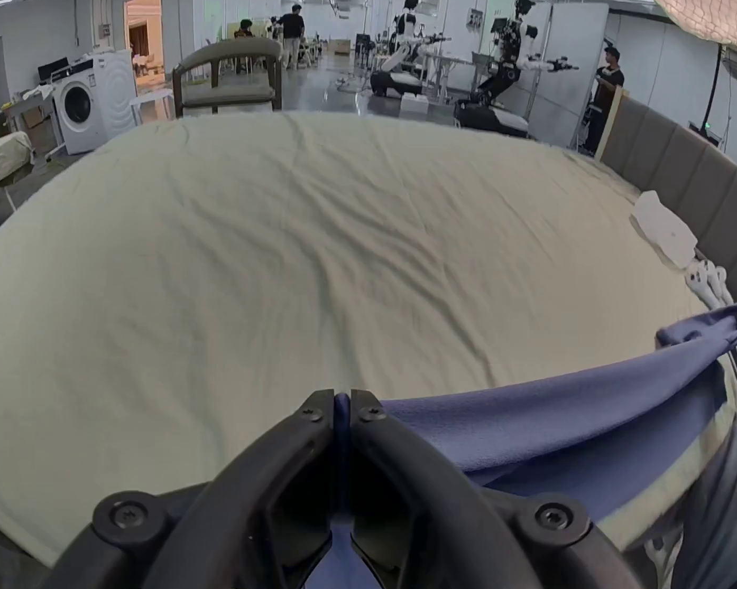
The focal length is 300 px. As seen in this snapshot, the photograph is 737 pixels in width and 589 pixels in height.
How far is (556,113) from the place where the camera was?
240.3cm

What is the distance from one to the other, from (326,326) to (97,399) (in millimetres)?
237

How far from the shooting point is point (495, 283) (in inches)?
14.30

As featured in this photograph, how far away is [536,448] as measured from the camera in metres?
0.138

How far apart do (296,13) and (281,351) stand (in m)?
7.342

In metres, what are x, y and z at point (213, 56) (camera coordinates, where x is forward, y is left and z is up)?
(1.246, 0.918, 1.425)

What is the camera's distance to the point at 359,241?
1.257 ft

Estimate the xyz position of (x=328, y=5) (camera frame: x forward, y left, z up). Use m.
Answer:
(4.729, 0.769, 6.732)

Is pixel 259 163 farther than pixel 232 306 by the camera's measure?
Yes

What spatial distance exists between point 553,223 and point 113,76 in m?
3.086

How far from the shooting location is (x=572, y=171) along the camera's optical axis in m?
0.806

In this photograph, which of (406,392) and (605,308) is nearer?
(406,392)

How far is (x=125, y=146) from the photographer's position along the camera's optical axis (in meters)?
0.589

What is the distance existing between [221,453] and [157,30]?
8511 millimetres

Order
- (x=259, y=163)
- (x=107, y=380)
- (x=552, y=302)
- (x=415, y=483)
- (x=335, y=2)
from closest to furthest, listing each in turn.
(x=415, y=483) < (x=107, y=380) < (x=552, y=302) < (x=259, y=163) < (x=335, y=2)

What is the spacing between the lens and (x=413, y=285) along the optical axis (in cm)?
34.2

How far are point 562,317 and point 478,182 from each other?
364 mm

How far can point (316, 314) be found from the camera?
298 millimetres

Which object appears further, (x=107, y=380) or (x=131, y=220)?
(x=131, y=220)

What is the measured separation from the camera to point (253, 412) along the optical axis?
0.220 metres

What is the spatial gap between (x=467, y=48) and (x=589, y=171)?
548.5 cm

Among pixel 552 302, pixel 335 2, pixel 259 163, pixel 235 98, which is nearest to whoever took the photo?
pixel 552 302

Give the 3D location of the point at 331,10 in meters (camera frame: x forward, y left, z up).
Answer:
(4.843, 0.716, 6.639)
